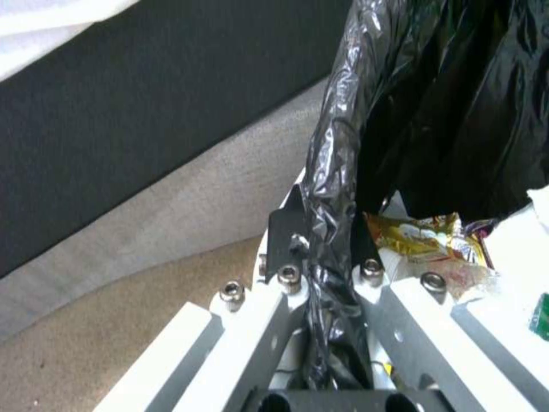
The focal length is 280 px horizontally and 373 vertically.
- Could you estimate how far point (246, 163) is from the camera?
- 30.5 cm
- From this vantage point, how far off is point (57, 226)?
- 27.7 cm
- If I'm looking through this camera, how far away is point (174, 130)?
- 26.1 cm
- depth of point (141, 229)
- 36.4 cm
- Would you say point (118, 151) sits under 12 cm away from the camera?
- no
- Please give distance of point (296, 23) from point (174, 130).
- 13.2 cm
